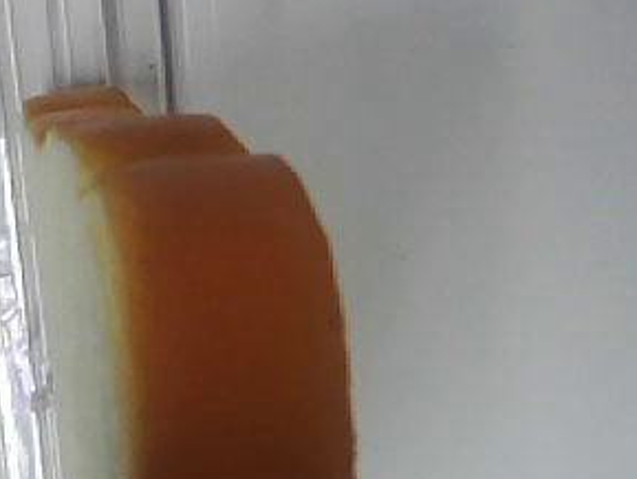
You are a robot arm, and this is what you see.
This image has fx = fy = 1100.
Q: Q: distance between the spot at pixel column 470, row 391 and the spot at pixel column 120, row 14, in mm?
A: 107 millimetres.
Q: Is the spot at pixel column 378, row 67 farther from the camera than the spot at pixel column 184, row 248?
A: Yes.
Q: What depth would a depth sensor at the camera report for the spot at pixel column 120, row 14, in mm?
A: 220 millimetres.
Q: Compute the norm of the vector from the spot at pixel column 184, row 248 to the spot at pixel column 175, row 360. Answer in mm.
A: 9 millimetres.
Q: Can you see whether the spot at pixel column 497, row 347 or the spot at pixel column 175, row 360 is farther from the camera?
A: The spot at pixel column 497, row 347.
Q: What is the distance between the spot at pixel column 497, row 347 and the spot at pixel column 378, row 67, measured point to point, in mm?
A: 63 millimetres.
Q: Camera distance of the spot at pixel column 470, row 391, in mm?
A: 236 millimetres.
